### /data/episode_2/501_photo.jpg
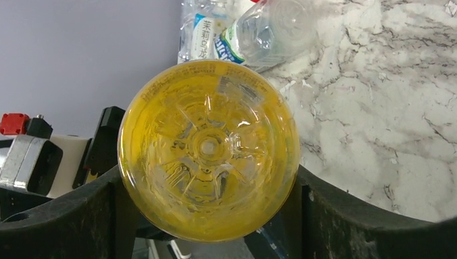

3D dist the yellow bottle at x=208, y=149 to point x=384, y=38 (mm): 219
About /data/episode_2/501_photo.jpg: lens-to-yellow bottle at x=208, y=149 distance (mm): 107
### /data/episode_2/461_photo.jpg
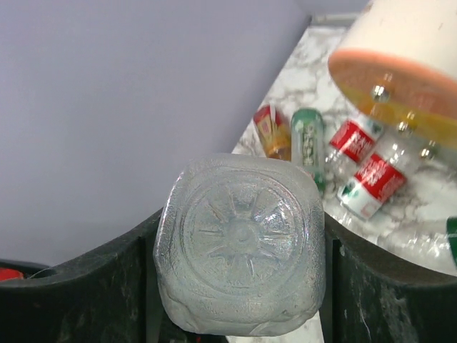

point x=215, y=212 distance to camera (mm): 116
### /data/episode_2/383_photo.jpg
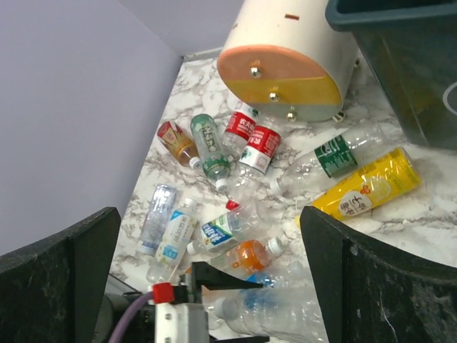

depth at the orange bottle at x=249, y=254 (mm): 577
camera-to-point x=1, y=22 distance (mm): 685
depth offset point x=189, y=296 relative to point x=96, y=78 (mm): -559
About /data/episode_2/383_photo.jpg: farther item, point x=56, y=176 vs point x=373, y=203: point x=56, y=176
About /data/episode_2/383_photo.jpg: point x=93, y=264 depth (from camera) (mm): 117
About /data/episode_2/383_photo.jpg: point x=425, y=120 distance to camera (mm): 424
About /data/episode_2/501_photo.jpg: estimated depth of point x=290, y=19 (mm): 300
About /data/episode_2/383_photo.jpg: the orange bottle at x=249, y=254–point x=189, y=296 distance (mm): 281
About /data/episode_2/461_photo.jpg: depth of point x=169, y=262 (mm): 112
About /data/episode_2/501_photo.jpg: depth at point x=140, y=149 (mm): 104
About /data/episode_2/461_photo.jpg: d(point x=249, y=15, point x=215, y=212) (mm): 785
